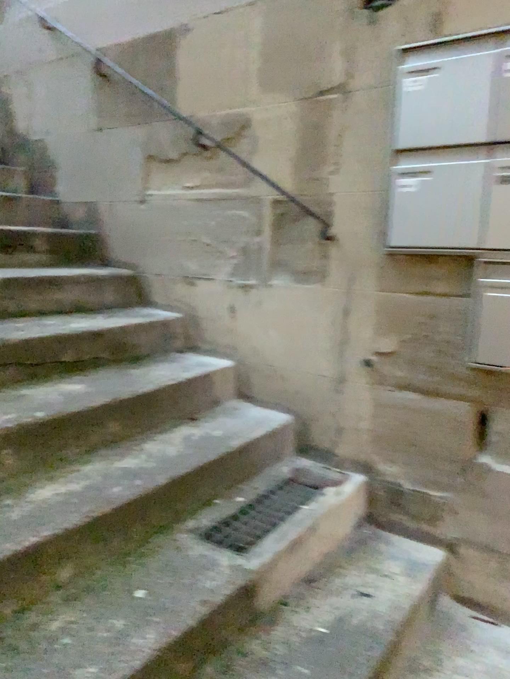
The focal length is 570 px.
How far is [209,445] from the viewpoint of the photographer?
1824 mm

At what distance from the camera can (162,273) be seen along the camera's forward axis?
2.50m

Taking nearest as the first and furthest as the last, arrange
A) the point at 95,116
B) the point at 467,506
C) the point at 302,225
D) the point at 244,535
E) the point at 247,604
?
the point at 247,604 < the point at 244,535 < the point at 467,506 < the point at 302,225 < the point at 95,116

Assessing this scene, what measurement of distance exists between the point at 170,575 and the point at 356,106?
5.02 ft

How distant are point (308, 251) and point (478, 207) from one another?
615mm

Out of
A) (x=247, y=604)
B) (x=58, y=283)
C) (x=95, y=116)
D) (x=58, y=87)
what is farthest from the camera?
(x=58, y=87)

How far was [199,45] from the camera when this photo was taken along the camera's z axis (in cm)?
230

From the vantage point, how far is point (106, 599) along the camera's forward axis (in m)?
1.26

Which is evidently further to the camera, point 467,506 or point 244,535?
point 467,506

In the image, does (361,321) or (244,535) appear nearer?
(244,535)

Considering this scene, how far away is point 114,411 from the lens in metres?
1.86

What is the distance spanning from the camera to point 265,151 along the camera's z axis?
83.7 inches

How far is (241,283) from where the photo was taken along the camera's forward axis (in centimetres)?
226

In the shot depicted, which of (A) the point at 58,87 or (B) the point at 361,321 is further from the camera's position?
(A) the point at 58,87

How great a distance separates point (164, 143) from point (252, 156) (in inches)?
19.1

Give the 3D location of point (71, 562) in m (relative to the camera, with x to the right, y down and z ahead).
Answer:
(-0.42, 0.54, 1.32)

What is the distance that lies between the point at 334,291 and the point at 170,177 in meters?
0.92

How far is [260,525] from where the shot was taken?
5.33 ft

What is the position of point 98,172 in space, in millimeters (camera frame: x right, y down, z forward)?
(-749, -770, 2732)

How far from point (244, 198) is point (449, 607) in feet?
5.19

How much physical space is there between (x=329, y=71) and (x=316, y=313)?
0.82 metres

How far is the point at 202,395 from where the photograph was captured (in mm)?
2092

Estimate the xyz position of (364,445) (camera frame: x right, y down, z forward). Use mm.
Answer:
(386, 399, 1993)
